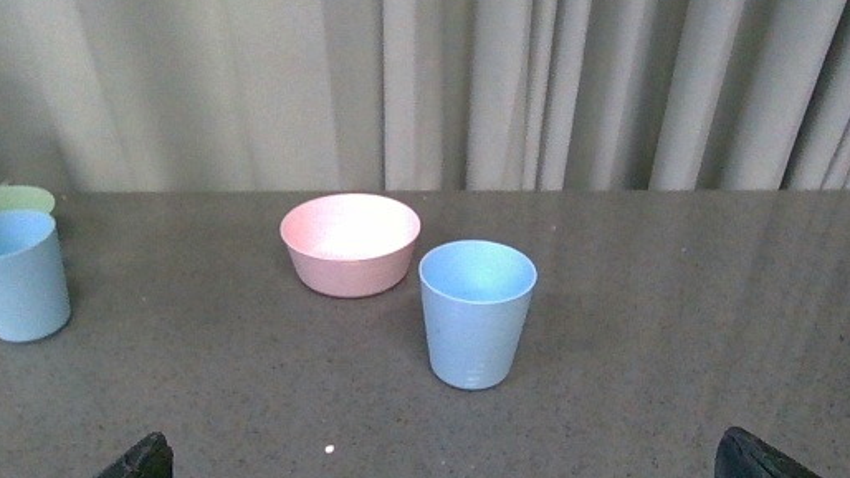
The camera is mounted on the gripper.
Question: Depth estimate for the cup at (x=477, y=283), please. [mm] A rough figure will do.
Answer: 479

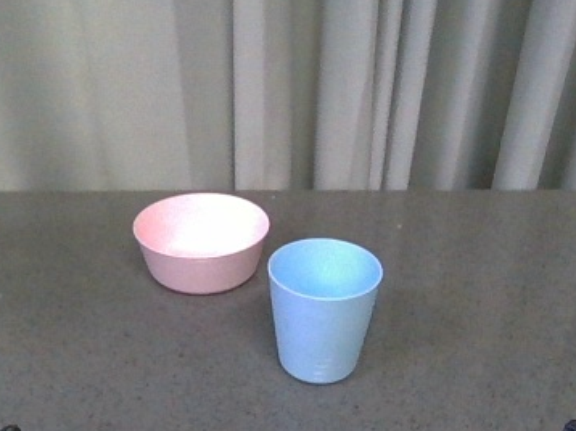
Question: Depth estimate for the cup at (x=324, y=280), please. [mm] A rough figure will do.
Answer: 479

